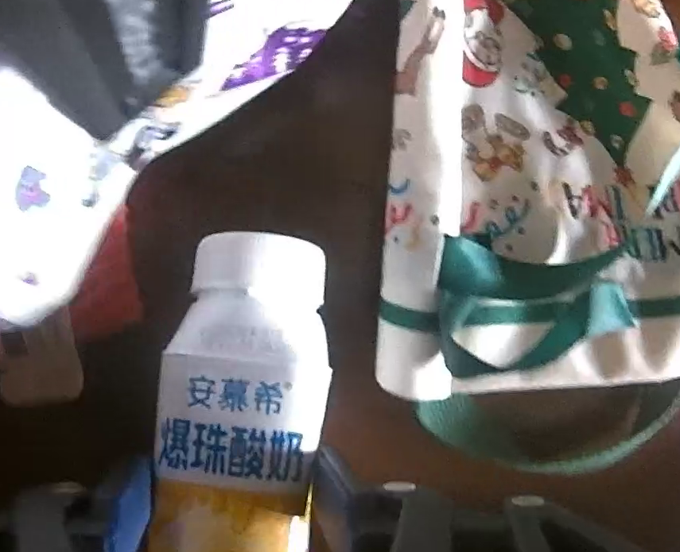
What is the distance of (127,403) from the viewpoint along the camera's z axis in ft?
0.631

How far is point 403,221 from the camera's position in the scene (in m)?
0.174

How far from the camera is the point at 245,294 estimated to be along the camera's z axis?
5.15 inches

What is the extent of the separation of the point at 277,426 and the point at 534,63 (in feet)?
0.515

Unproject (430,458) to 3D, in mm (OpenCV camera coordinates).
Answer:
(34, 64, 203)

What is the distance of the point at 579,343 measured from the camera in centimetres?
18.0

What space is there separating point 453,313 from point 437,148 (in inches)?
1.91

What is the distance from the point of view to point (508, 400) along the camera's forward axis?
7.64 inches

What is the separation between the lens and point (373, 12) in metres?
0.200

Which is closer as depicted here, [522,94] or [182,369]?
[182,369]

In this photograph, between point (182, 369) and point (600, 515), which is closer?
point (182, 369)

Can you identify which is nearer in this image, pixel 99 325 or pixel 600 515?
pixel 99 325

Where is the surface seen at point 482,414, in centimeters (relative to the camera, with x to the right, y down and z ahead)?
(4.9, 4.6, 19.4)

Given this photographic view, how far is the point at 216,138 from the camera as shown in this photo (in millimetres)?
196

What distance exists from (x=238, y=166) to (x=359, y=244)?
0.049 m

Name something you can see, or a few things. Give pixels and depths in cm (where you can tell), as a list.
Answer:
- cloth bag [553, 143]
- bottle [242, 405]: 12.0 cm

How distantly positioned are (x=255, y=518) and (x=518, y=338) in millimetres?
104

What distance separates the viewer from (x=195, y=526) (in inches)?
4.42
